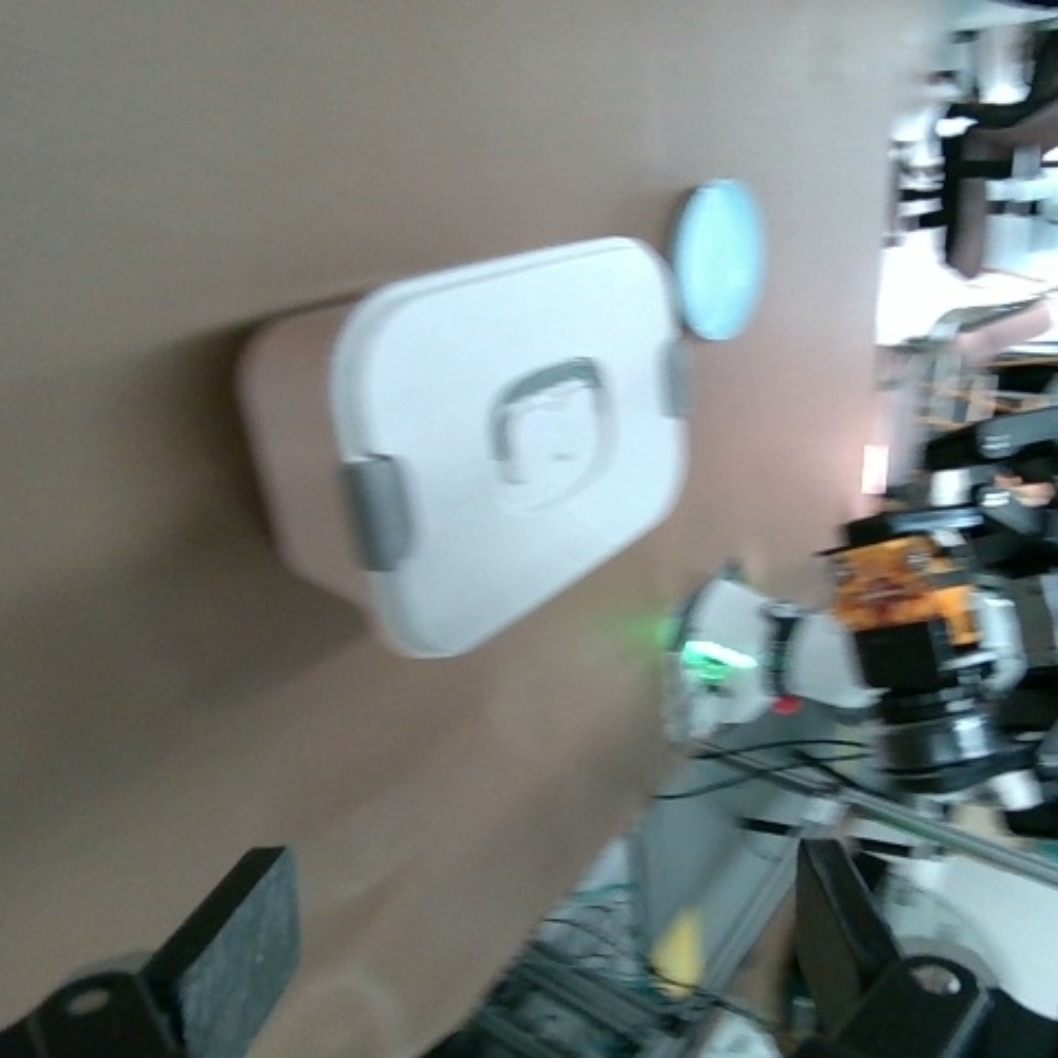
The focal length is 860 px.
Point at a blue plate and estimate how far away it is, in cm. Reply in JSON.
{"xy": [719, 236], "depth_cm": 100.4}
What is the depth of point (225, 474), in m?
0.57
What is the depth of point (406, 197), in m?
0.65
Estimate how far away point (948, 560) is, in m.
0.24
